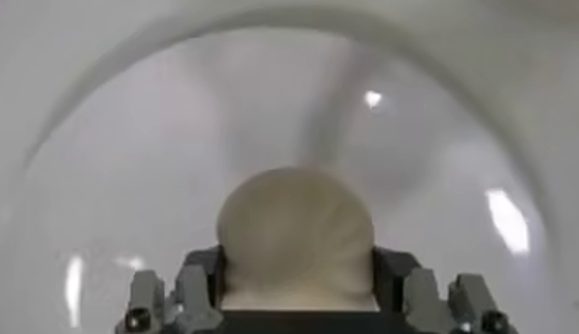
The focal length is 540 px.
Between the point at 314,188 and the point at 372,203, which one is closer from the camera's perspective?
the point at 314,188

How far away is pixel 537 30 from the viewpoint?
1.094ft

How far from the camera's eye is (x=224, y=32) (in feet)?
0.975

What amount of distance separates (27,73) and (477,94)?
0.272m

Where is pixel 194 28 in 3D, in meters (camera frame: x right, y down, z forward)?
(-0.057, -0.083, 0.317)

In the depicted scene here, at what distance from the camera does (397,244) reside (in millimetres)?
327

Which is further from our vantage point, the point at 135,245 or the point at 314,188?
the point at 135,245

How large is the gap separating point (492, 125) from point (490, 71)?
3.3cm

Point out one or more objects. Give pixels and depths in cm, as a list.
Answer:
- bun (296, 241): 22.0 cm

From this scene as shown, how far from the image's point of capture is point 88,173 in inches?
11.87

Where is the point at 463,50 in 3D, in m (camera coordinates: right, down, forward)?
(0.107, -0.072, 0.330)

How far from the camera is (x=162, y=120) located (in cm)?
30.4

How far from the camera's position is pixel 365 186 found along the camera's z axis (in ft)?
1.061

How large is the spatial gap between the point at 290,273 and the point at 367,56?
0.148 metres

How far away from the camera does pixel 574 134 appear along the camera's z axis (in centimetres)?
33.7

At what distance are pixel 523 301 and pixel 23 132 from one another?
1.030 feet

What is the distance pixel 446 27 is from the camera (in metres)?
0.329

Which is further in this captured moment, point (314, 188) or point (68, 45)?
point (68, 45)
